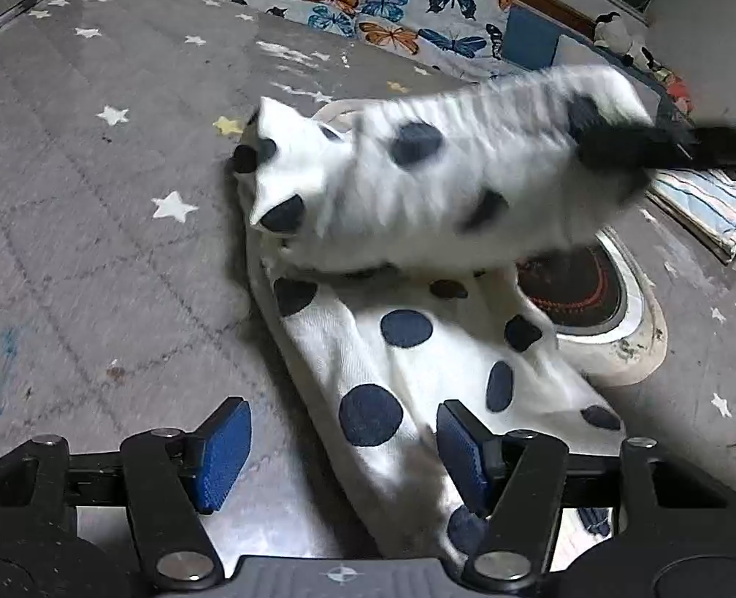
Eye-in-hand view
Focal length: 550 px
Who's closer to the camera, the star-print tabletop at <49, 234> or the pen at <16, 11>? star-print tabletop
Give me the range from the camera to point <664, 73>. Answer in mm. 2266
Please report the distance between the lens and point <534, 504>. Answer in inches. 3.1
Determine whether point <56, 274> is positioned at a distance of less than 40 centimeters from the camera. Yep.
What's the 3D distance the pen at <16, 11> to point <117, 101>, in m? 0.199
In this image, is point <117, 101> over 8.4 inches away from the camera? Yep.
